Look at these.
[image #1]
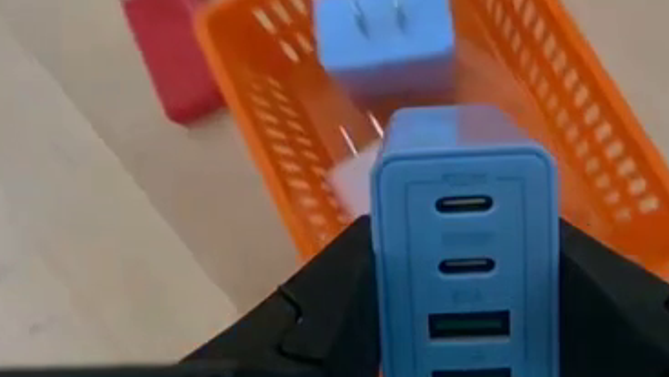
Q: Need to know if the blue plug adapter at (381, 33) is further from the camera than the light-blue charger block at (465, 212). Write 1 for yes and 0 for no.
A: 1
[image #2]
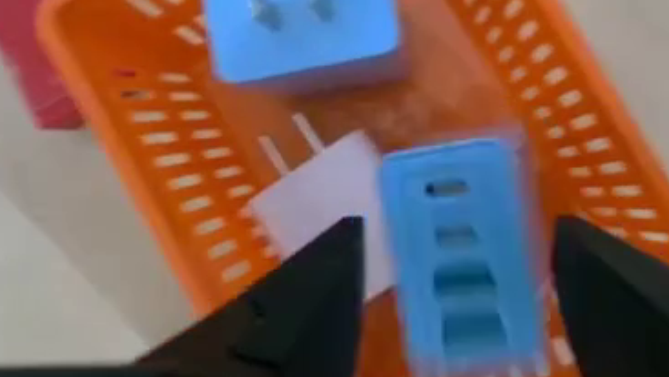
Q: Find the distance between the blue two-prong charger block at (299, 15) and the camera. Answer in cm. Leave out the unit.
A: 14.0
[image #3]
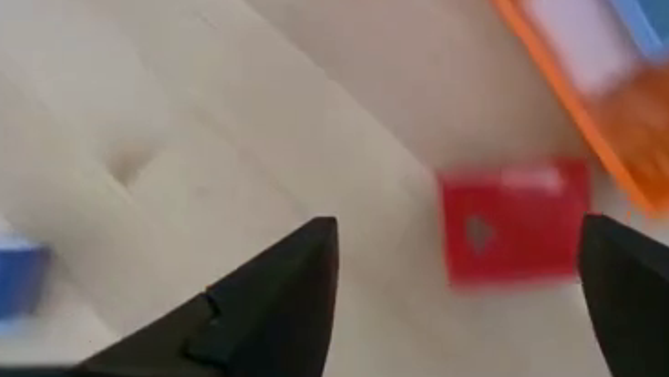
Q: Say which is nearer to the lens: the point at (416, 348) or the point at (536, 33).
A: point at (536, 33)
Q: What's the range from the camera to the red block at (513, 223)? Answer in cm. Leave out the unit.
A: 20.6
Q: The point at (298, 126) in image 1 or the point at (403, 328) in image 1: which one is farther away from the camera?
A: point at (298, 126) in image 1
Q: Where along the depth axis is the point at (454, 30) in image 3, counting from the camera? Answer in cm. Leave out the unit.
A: 23.5
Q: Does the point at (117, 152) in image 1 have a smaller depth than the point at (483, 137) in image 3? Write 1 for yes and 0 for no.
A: 0
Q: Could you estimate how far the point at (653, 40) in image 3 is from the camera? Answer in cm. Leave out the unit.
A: 18.5
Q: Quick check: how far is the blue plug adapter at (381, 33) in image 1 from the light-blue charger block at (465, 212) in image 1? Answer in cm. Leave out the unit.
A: 12.1
